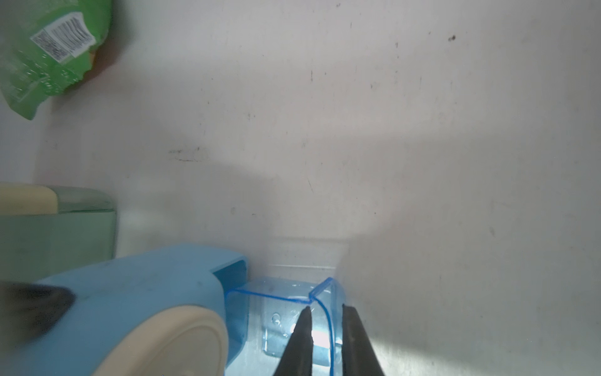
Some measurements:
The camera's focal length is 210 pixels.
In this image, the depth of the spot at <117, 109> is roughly 17.1 cm.
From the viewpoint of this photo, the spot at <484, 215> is 9.6 cm away.
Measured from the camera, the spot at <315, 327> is 11.5 cm away.
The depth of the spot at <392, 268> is 10.8 cm.
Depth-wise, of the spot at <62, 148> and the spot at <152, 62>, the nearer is the spot at <152, 62>.
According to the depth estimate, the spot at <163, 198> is 15.5 cm from the camera.
